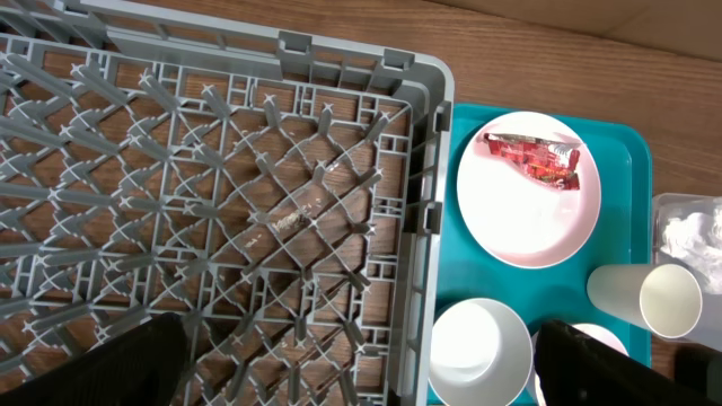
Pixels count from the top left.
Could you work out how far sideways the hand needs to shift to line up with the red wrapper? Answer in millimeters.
217 mm to the right, approximately.
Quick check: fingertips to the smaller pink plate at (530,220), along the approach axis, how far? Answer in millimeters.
323 mm more.
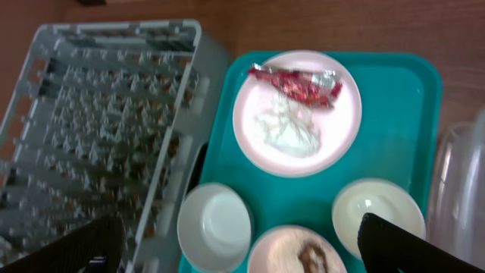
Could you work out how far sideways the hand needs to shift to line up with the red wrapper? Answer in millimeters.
100 mm to the right, approximately.
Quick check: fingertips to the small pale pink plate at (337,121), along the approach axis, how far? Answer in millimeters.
243 mm more.
